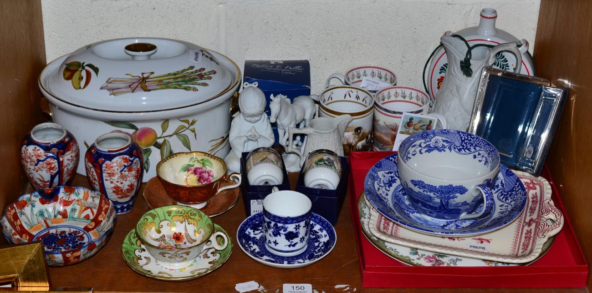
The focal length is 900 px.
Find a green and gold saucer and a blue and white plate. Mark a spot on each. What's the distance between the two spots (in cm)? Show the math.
Green and gold saucer: pixel (181, 274), depth ≈ 116.6 cm
Blue and white plate: pixel (420, 222), depth ≈ 119.7 cm
Difference in the image plane ≈ 32.0 cm
Depth difference = 119.7 - 116.6 = 3.1 cm
Straight-line distance = sqrt(difference in the image plane^2 + depth difference^2) = sqrt(32.0^2 + 3.1^2) = 32.1 cm
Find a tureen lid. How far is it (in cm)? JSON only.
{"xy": [137, 75], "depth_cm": 132.2}
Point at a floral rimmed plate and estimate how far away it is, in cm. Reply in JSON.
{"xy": [425, 255], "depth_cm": 118.2}
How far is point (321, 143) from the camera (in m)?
1.363
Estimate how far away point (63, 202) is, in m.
1.260
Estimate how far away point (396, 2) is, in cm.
152.8
